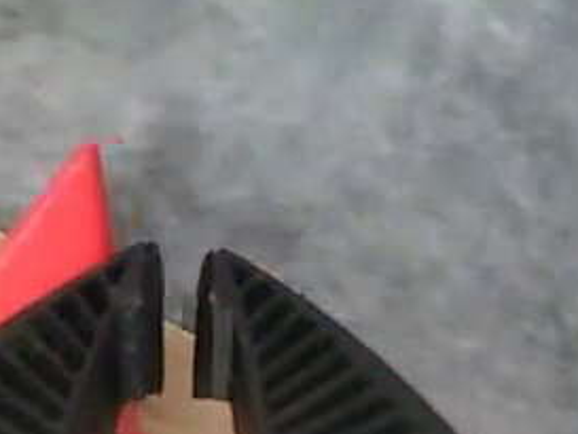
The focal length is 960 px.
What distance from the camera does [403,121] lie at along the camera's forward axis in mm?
145

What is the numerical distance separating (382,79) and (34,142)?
52 millimetres

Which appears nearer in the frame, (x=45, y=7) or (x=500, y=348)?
(x=45, y=7)

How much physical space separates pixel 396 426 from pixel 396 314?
0.179 ft

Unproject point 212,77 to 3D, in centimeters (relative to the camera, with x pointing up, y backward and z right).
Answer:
(2.0, -13.8, -1.1)

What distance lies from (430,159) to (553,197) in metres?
0.020

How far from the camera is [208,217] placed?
142mm

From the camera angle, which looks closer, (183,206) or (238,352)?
(238,352)

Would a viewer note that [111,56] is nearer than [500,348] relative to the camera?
Yes

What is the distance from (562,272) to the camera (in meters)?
0.156

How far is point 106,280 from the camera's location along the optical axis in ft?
0.377

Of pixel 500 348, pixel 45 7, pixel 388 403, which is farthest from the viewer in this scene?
pixel 500 348

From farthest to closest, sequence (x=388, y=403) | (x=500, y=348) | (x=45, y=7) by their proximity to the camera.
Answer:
1. (x=500, y=348)
2. (x=45, y=7)
3. (x=388, y=403)

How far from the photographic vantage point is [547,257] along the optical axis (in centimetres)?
15.5

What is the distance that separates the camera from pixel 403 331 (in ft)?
0.501

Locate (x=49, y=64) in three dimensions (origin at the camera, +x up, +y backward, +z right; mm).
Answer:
(21, -132, -34)

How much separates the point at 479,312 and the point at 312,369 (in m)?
0.056

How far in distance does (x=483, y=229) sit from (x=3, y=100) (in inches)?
2.94

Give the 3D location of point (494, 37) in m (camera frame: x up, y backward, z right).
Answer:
(0.027, -0.145, 0.030)

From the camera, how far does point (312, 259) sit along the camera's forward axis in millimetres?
147

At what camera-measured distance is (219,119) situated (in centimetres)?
13.9

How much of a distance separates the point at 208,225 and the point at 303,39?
0.101 ft

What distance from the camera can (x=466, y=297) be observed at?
0.504ft
